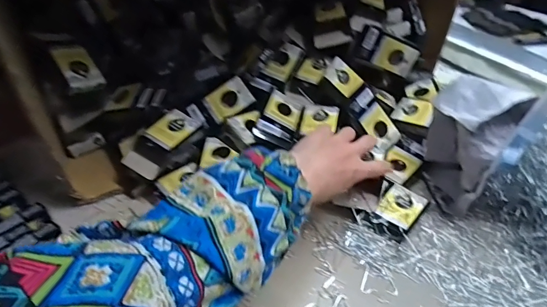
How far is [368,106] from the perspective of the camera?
57.1 cm

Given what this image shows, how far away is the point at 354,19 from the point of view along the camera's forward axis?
62.8 centimetres

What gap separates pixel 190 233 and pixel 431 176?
15.69 inches

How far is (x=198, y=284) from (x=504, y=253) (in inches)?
14.86

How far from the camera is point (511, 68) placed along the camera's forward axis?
689 mm

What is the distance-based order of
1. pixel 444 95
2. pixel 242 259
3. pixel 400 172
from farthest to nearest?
pixel 400 172
pixel 444 95
pixel 242 259

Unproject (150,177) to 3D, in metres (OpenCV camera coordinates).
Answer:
(-0.150, 0.030, 0.493)

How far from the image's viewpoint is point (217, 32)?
24.11 inches

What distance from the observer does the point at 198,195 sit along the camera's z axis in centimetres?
29.9

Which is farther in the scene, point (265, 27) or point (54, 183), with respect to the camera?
point (265, 27)

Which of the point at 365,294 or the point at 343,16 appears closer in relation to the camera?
the point at 365,294

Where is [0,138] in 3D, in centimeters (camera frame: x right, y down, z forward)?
(-40.4, -2.2, 60.8)

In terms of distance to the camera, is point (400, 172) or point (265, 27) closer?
point (400, 172)

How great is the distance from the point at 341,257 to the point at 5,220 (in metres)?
0.367

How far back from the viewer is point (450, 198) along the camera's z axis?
511 millimetres

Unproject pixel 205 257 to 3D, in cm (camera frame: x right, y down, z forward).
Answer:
(-4.4, 6.8, 25.9)

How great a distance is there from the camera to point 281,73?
609 mm

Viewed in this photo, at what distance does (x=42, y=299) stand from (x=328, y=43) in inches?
20.34

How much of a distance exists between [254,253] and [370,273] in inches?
7.96

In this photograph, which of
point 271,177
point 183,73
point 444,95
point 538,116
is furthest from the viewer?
point 183,73

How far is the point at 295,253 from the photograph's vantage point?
17.98 inches

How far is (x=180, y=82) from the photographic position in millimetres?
600

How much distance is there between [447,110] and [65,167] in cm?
50.3
